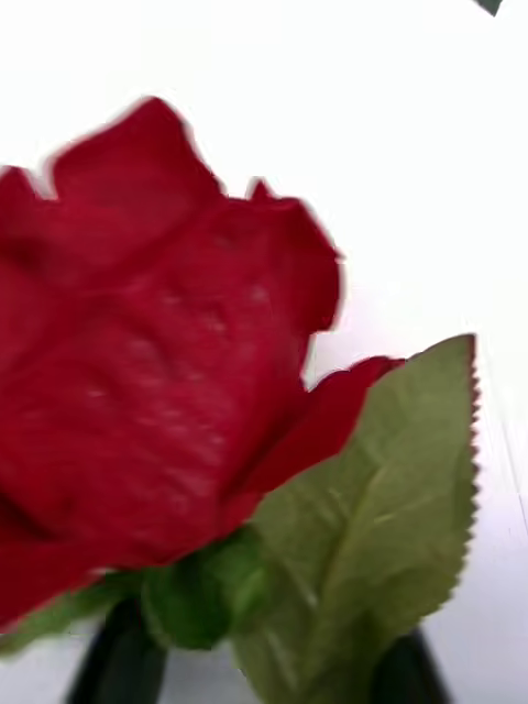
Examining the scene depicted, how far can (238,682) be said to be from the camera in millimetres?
107

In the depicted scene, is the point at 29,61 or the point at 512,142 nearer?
the point at 29,61

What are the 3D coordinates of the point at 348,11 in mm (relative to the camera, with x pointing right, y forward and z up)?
(29, 142, 113)

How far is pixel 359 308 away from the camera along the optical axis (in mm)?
127

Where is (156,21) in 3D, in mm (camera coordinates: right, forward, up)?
(-32, 129, 101)

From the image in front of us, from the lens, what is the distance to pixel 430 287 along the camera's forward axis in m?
0.132

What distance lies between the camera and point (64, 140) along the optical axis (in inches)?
4.69

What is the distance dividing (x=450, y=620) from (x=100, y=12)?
0.665ft

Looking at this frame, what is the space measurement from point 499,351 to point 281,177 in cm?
8.6

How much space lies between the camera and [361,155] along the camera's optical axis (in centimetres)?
13.5

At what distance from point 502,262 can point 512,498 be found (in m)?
0.074

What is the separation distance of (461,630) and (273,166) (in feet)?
0.471

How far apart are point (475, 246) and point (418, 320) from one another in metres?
0.033

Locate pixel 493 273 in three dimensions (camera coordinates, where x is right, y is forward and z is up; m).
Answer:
(0.074, 0.137, 0.025)

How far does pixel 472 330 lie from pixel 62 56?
14.6 cm

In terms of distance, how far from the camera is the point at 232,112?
12.9 cm

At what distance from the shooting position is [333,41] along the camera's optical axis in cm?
13.9

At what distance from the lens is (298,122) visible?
13.3 centimetres

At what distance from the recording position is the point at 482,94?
14.6 centimetres

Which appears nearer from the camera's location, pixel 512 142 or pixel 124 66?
pixel 124 66
